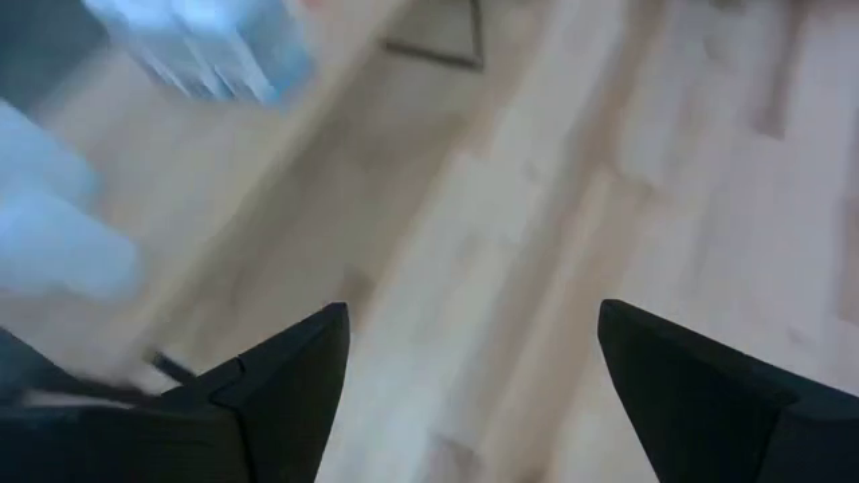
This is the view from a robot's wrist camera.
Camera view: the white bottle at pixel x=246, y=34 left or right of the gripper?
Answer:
left
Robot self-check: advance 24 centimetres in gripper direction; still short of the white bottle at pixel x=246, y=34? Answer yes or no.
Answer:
no
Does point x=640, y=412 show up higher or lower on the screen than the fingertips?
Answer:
lower
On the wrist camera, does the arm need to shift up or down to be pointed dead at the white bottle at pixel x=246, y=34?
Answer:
up
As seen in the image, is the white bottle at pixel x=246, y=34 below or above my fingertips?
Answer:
above
